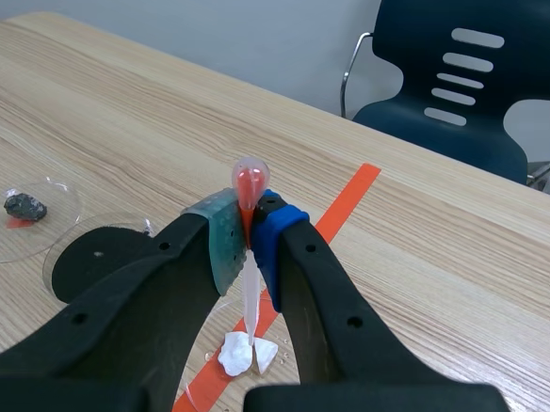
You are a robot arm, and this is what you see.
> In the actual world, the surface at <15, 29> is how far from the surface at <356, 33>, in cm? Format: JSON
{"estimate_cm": 74.6}
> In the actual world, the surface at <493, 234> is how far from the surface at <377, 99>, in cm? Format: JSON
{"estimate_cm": 82.7}
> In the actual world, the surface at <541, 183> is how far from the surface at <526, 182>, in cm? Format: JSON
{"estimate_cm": 60.3}
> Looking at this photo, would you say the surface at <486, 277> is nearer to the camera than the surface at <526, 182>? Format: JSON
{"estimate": true}
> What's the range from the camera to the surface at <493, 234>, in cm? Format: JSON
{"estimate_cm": 32.8}
